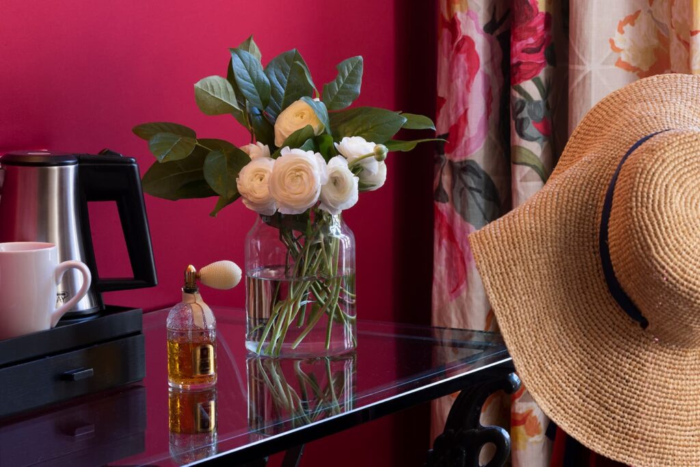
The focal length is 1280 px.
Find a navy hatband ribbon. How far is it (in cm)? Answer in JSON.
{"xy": [606, 247], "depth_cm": 132.3}
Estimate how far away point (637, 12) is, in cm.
184.0
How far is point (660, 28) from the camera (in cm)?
182.4
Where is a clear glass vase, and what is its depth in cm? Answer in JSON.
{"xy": [300, 286], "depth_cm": 145.1}
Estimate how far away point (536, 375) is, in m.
1.341
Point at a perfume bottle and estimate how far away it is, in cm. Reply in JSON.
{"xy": [197, 328], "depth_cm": 137.8}
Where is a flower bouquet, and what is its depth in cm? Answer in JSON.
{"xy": [287, 187], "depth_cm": 137.0}
